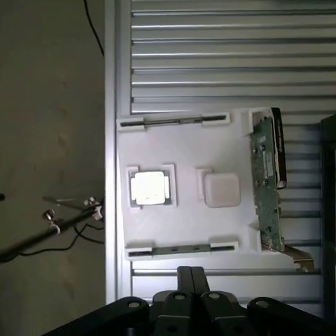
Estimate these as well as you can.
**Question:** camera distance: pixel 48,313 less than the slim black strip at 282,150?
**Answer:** Nope

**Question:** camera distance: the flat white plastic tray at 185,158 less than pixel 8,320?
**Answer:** Yep

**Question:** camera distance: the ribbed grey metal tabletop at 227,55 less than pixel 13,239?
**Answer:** Yep

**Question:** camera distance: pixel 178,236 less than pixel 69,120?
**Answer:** Yep

